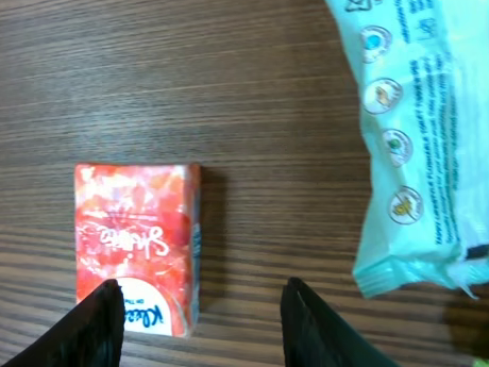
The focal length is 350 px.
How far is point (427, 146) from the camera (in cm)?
10.8
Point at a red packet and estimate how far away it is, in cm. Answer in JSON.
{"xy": [138, 237], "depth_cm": 14.2}
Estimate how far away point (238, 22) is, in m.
0.158
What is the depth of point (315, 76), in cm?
14.9
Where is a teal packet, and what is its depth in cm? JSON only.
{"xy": [432, 35], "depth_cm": 10.7}
